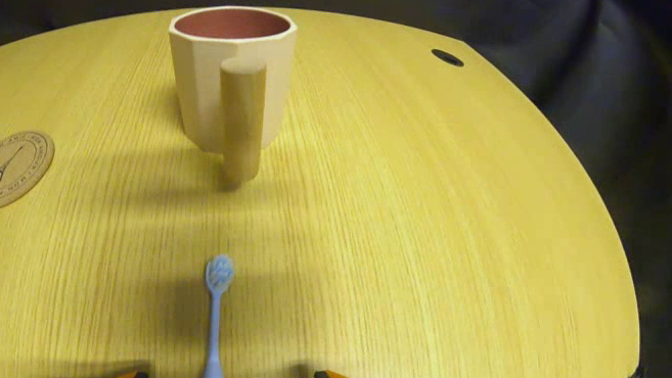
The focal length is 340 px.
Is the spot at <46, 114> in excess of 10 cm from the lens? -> Yes.
